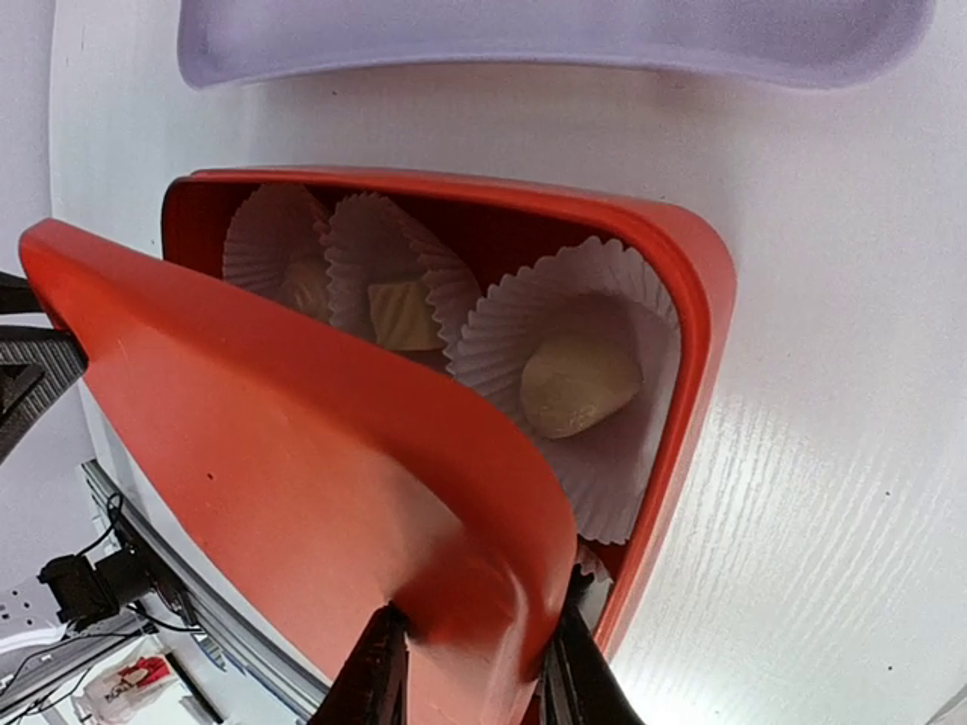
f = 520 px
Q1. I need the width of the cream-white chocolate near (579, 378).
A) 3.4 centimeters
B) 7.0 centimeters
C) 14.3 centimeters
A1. A)

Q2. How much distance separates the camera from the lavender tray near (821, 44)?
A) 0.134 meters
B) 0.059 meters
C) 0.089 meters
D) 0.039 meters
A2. C)

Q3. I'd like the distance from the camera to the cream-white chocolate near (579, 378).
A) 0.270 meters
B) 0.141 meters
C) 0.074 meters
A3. B)

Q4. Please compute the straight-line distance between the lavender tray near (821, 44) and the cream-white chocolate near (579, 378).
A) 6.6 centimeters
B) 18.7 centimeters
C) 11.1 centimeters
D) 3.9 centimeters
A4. C)

